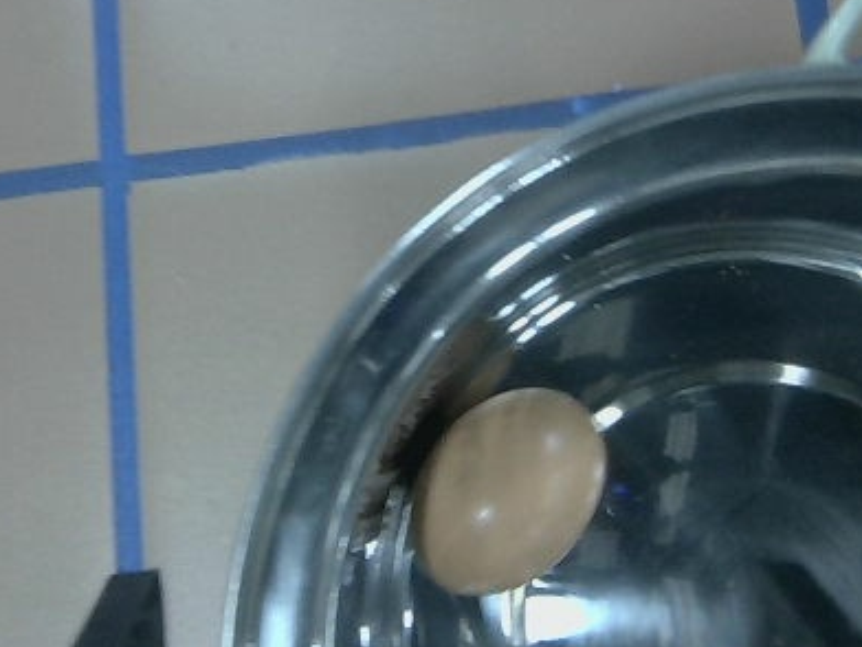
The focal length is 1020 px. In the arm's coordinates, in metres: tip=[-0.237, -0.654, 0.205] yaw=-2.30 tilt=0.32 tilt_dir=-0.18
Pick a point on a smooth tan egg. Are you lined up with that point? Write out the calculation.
Smooth tan egg: pixel (509, 489)
Going straight down, the gripper lands at: (491, 523)
Offset right in the image ≈ 0.004 m
Offset up in the image ≈ 0.009 m
Image right, in the arm's axes = (cos(yaw), sin(yaw)) = (cos(-2.30), sin(-2.30)) = (-0.666, -0.746)
Image up, in the arm's axes = (-sin(yaw), cos(yaw)) = (0.746, -0.666)
Move = offset right × image right + offset up × image up = 0.004 × (-0.666, -0.746) + 0.009 × (0.746, -0.666) = (0.004, -0.009) m
Goal = tip + move = (-0.237, -0.654) + (0.004, -0.009) = (-0.233, -0.663) m
Length of the move = √(0.004² + (-0.009)²) = 0.010 m
Lined up (within 0.02 m)? 0.010 < 0.02, so yes
